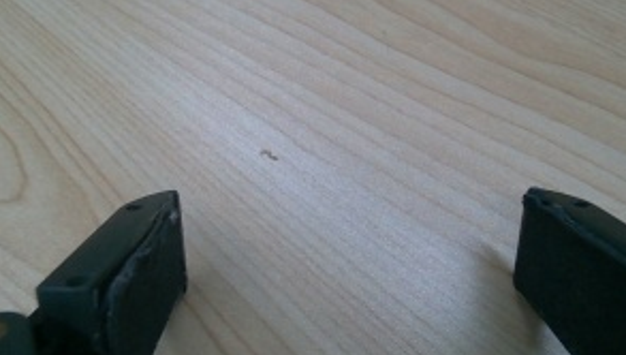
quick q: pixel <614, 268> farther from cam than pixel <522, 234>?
no
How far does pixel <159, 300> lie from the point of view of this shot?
3.0 in
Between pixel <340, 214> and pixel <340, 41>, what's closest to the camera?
pixel <340, 214>
